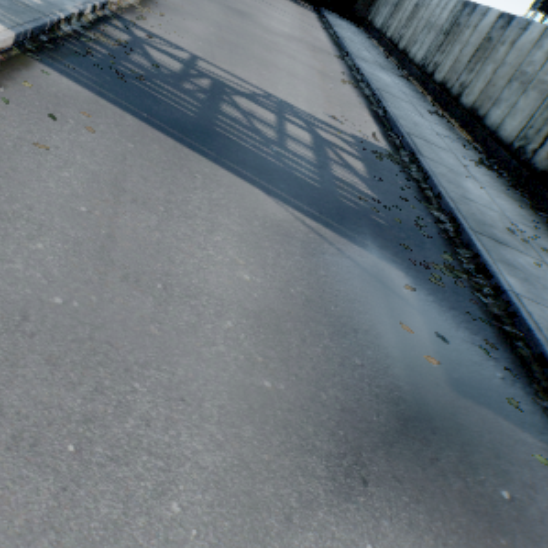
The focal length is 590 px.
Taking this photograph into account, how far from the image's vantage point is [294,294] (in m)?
5.96

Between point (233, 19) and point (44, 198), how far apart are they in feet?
54.5

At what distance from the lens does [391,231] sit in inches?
350

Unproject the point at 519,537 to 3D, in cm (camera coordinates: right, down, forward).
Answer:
(169, 187, 463)

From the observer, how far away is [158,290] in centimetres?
486

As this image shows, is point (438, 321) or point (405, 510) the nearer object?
point (405, 510)

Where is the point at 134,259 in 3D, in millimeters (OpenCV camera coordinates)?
(-1251, -135, 5058)

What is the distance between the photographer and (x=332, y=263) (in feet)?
23.0

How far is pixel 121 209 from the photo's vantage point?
5648mm

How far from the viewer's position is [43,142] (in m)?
6.01

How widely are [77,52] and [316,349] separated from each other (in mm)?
6741

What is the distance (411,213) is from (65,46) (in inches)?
248

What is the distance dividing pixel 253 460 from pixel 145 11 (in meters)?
13.4

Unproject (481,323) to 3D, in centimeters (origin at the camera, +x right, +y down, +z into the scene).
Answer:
(240, 57, 761)

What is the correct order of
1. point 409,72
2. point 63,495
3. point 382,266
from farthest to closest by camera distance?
point 409,72 → point 382,266 → point 63,495

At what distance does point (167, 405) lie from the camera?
386 cm

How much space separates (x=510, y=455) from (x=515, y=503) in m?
0.59

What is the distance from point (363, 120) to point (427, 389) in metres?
10.4

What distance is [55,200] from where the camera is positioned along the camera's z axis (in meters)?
5.19

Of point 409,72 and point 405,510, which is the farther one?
point 409,72

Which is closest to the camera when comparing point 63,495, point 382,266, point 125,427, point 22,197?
point 63,495

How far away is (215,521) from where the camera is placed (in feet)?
11.0

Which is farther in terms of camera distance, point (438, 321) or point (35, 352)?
point (438, 321)
